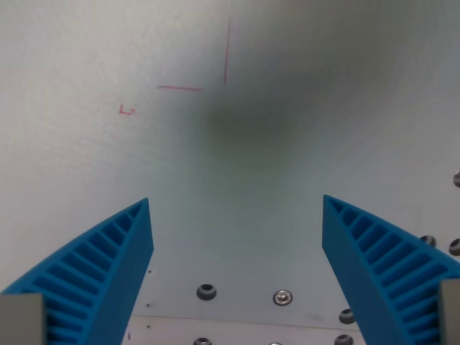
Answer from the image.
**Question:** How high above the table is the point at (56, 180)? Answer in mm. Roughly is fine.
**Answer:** 0 millimetres

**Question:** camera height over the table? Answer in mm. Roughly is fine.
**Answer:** 331 millimetres

